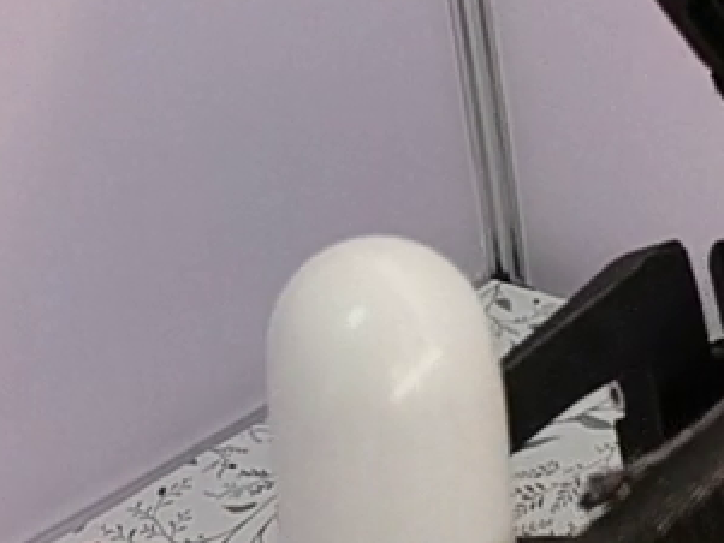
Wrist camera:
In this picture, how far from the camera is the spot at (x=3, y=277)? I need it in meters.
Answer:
0.568m.
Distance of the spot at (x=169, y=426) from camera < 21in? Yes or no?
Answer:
No.
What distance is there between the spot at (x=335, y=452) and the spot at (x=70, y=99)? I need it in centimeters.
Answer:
56.6cm.
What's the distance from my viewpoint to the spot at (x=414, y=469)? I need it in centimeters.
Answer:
7.1cm.
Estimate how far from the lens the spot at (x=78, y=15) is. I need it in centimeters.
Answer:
56.3cm.
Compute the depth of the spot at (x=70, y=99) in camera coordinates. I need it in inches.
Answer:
22.7in.
